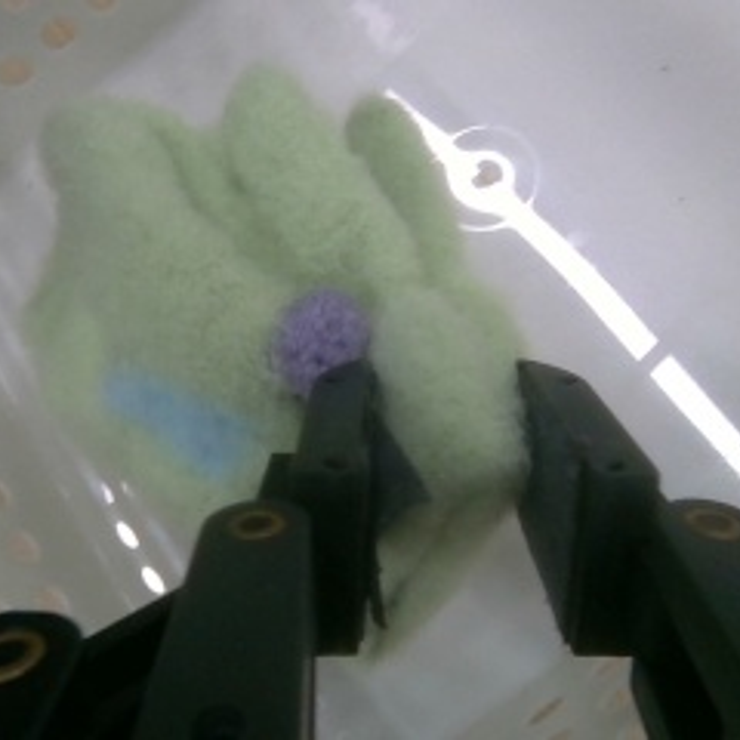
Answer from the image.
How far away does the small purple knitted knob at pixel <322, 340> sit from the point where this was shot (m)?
That's 0.090 m.
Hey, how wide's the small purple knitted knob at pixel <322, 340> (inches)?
0.6 in, roughly.
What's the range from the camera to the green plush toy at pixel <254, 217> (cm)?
About 9.7 cm from the camera.
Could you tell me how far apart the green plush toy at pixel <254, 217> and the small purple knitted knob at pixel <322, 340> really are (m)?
I'd say 0.022 m.
